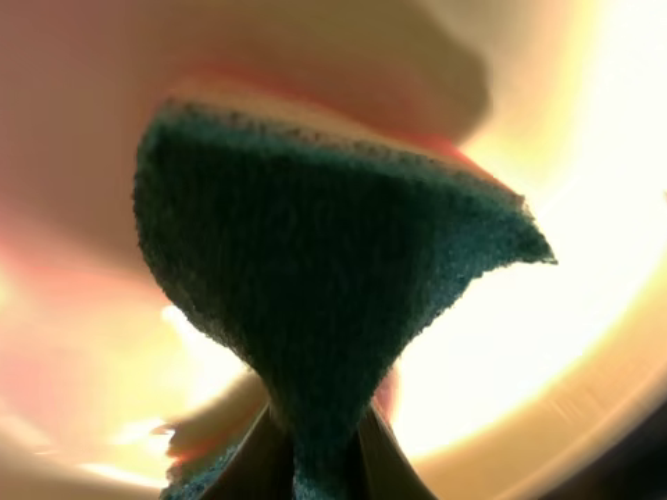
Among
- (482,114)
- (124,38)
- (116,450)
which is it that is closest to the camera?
(124,38)

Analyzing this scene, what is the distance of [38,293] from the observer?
9.1 centimetres

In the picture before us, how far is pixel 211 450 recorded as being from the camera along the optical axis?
12.4cm

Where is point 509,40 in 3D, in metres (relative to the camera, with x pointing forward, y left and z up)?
(0.085, -0.033, 0.039)

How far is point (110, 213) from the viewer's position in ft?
0.28

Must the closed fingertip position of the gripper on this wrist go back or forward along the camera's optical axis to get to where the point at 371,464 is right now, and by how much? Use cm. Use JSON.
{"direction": "back", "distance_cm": 3.3}

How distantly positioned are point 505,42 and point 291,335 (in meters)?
0.07

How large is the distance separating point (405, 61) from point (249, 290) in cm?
5.1

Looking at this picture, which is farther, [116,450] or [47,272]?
[116,450]

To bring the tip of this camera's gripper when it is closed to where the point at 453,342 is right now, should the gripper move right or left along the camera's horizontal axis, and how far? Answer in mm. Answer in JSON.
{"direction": "right", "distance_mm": 35}

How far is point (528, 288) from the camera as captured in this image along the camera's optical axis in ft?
0.38

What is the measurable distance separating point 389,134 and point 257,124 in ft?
0.09

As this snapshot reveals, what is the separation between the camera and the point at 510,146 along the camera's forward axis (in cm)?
9.6

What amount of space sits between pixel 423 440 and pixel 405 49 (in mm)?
113

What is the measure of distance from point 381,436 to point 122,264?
0.06m

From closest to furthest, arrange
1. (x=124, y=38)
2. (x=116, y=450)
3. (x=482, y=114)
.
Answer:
(x=124, y=38) → (x=482, y=114) → (x=116, y=450)

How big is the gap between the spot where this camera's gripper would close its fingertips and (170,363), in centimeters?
3.8

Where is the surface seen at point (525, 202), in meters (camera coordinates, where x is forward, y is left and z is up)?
(0.102, -0.043, 0.011)

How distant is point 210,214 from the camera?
7.8cm

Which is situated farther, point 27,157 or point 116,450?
point 116,450

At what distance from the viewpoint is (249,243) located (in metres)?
0.08

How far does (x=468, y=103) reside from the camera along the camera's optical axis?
0.291 ft

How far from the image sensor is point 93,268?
0.09 m

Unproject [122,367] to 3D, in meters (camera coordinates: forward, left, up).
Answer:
(0.105, 0.050, -0.028)

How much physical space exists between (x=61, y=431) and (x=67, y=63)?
9.0 cm

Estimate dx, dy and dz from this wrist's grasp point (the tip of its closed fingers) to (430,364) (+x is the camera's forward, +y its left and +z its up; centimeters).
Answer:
(2.5, -2.9, 0.4)

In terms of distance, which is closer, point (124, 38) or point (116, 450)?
point (124, 38)
